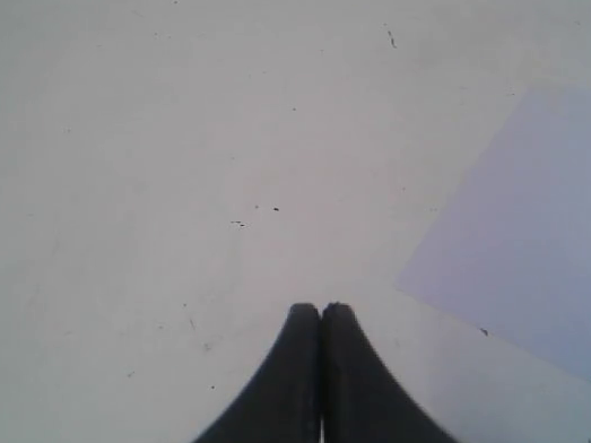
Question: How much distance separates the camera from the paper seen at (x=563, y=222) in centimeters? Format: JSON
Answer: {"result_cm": 29.8}

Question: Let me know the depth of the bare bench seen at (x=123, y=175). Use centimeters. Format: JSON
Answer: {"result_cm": 36.3}

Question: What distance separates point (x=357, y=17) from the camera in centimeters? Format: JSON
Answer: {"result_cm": 47.8}

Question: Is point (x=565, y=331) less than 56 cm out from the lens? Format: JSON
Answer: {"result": true}

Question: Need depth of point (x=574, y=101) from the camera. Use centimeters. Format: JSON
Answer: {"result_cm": 36.9}

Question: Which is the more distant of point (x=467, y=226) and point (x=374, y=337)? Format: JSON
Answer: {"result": "point (x=467, y=226)"}

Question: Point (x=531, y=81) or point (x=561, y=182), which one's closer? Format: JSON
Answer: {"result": "point (x=561, y=182)"}

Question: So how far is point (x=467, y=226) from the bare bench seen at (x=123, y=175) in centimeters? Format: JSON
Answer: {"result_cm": 21.6}

